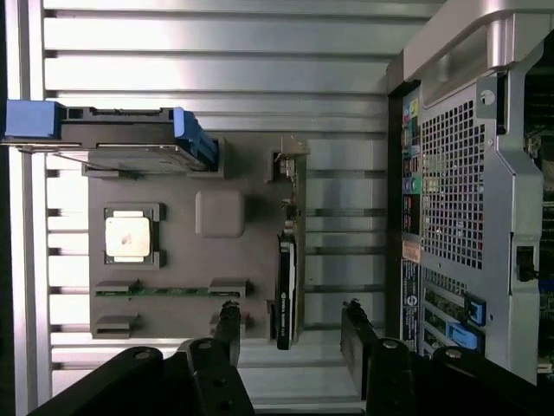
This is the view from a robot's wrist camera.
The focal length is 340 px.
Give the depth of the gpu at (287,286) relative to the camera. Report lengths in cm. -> 27.2 cm
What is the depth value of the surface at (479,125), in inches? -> 8.4 in
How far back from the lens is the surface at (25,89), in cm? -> 34.2 cm
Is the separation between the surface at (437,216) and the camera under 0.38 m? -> Yes
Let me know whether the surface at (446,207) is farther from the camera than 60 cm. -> No
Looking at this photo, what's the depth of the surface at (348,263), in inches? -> 14.0 in
